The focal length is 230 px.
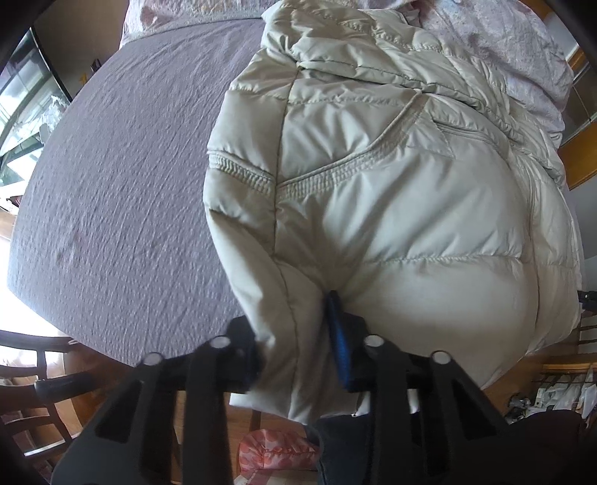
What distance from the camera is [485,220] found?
0.096 m

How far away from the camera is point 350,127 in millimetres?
109

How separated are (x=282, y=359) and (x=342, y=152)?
0.102 metres

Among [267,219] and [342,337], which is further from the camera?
[267,219]

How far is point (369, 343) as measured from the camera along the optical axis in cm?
7.5

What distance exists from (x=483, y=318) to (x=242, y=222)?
143mm

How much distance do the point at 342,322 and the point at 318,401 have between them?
45 mm

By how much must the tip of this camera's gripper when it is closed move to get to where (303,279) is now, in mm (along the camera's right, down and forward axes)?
(4, -17, -21)

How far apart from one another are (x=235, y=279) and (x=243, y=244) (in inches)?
0.64

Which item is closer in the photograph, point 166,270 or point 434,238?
point 434,238

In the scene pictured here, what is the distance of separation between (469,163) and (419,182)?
0.047 m

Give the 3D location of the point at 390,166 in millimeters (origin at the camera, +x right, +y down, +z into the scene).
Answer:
(47, -39, 104)

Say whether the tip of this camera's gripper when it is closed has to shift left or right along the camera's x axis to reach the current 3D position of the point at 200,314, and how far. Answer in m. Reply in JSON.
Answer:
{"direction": "left", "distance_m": 0.056}

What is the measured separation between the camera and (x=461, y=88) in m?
0.138

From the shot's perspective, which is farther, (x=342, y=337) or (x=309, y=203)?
(x=309, y=203)

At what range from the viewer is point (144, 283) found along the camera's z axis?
12.3 centimetres

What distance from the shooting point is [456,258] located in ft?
0.335

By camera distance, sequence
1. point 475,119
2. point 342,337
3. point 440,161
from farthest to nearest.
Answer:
point 475,119, point 440,161, point 342,337

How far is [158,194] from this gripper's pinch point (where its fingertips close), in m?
0.119

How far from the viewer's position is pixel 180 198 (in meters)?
0.140

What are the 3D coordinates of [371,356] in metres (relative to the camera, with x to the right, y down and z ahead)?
(0.026, 0.039, 0.070)

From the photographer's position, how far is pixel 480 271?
9.6 centimetres

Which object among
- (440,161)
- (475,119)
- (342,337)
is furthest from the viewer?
(475,119)

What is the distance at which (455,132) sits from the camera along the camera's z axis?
0.115 metres

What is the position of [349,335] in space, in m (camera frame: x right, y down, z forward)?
(0.020, 0.035, 0.081)

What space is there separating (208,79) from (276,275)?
212 millimetres

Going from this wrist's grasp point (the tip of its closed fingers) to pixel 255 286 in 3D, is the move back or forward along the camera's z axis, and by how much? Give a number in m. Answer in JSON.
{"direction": "back", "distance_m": 0.038}
